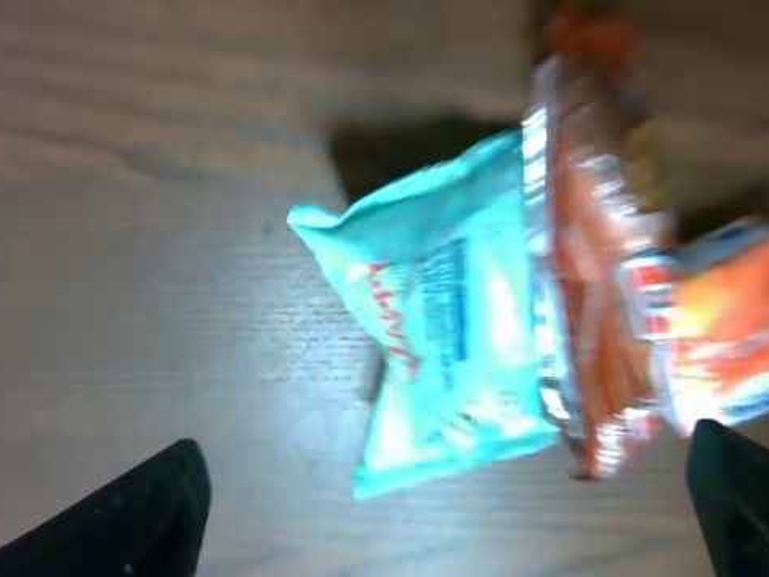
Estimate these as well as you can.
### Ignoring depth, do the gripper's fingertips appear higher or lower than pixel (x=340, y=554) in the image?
higher

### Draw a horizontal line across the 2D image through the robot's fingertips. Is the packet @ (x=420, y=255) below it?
no

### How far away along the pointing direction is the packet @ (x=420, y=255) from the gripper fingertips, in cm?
8.3 centimeters

